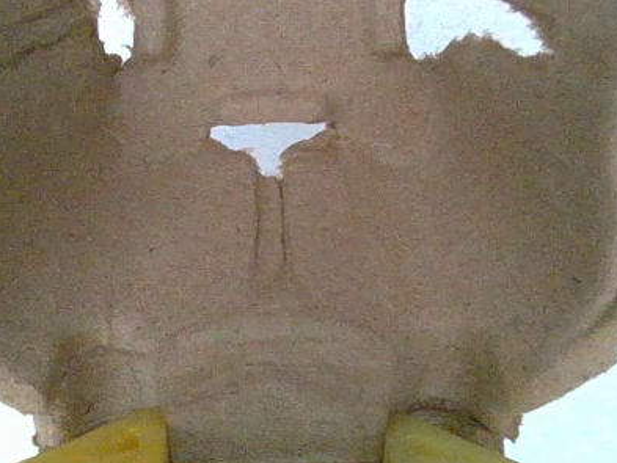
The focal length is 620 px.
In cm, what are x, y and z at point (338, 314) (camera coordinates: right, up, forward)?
(0.4, -1.1, 8.4)

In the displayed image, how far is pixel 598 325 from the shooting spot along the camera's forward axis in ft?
0.256

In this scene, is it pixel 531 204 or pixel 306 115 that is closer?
pixel 531 204

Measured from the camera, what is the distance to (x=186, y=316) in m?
0.085

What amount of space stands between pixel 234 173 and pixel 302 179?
1.1 cm

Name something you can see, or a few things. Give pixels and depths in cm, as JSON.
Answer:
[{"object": "pulp cup carrier", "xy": [273, 164], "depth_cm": 10.3}]

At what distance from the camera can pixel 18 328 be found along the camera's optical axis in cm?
8.1

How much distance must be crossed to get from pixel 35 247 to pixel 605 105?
75 mm

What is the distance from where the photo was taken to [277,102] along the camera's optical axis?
10.5 cm

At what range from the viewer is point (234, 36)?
10.1 cm

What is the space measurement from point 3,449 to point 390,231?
199mm

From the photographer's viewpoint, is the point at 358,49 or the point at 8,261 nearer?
the point at 8,261

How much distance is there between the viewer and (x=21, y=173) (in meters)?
0.082

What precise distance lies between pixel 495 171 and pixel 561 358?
27 mm

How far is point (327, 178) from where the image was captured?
100mm

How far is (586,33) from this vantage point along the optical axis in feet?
0.229

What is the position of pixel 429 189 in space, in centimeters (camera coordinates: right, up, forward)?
(1.9, 0.7, 9.8)

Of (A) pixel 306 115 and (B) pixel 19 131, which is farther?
(A) pixel 306 115
